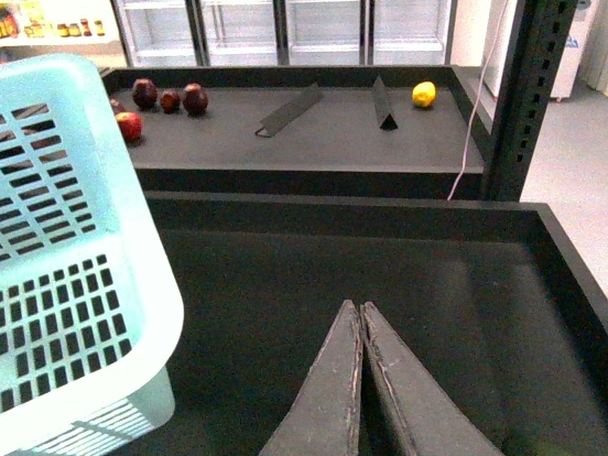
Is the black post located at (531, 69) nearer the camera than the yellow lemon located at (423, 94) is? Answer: yep
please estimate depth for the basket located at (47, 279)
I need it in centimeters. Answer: 43.9 cm
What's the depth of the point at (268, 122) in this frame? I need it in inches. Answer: 45.9 in
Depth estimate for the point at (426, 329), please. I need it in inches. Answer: 23.6 in
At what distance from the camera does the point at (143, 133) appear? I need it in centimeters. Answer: 119.0 cm
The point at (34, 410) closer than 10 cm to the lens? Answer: nope
